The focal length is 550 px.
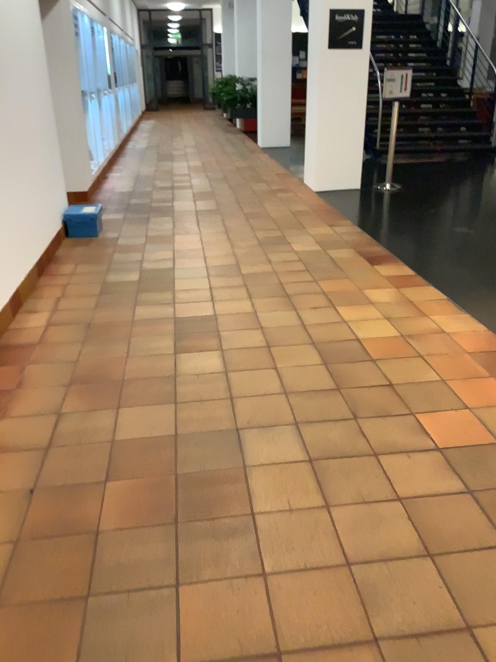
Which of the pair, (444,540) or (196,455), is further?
(196,455)

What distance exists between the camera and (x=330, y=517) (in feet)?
5.95

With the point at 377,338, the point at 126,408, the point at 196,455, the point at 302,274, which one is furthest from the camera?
the point at 302,274

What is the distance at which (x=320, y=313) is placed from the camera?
3398 mm

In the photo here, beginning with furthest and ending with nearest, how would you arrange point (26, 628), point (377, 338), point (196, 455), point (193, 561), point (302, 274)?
1. point (302, 274)
2. point (377, 338)
3. point (196, 455)
4. point (193, 561)
5. point (26, 628)

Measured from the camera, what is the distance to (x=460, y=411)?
236 cm

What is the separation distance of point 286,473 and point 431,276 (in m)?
2.48

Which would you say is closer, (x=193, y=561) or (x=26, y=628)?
(x=26, y=628)

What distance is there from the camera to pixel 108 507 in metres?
1.89

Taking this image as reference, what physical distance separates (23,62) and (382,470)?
3733 millimetres

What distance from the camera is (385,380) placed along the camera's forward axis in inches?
103

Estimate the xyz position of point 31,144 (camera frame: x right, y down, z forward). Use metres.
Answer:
(-1.61, -1.33, 4.12)

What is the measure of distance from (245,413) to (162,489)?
1.83 ft

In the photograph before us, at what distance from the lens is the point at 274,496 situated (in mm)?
1912

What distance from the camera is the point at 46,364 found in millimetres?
2846

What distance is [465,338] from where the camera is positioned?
9.85ft

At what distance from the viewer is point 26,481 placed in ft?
6.62

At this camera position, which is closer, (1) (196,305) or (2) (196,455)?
(2) (196,455)

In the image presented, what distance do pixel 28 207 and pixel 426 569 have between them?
3.45m

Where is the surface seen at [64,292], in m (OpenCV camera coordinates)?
(-1.26, -0.22, 3.80)

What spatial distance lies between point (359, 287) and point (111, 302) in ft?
5.51

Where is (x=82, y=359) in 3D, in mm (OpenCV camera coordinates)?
(-859, 186, 2885)

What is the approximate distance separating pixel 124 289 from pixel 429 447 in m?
2.42
